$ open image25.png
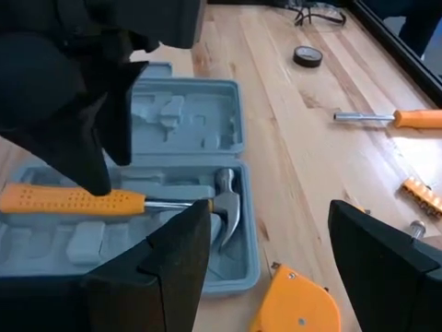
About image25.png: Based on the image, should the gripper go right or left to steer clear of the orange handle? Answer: right
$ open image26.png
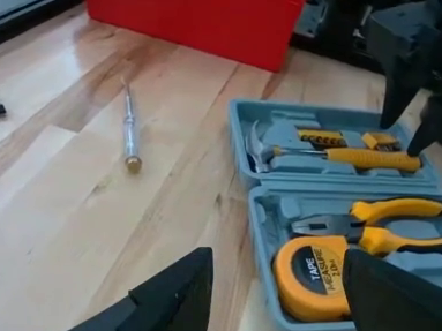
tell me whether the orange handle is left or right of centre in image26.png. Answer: right
